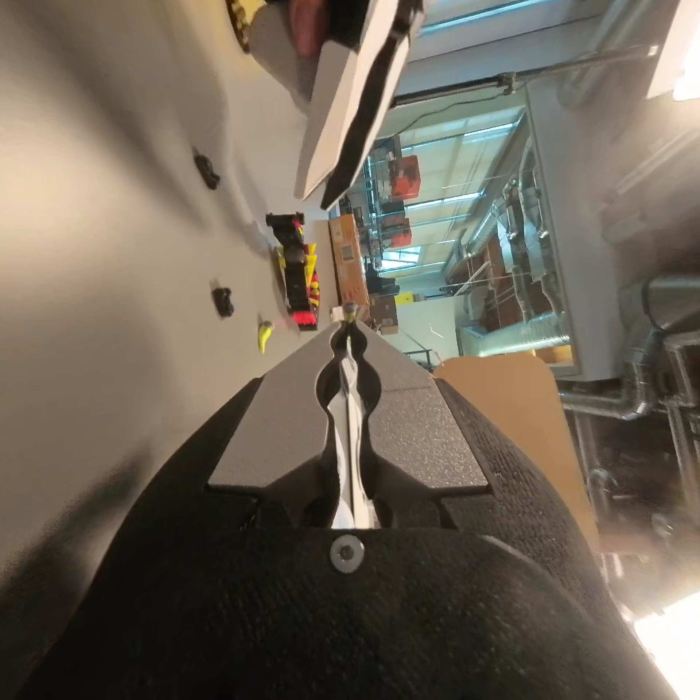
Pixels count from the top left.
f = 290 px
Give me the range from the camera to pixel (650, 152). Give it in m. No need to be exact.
2.45 m.
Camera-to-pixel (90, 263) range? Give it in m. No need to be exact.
0.08 m.
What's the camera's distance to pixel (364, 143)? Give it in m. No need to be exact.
0.18 m.
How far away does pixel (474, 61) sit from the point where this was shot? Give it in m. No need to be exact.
2.78 m.
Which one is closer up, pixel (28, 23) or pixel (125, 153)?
Pixel (28, 23).
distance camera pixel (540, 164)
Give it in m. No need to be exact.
2.82 m.
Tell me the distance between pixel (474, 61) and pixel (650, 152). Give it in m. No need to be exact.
1.75 m.
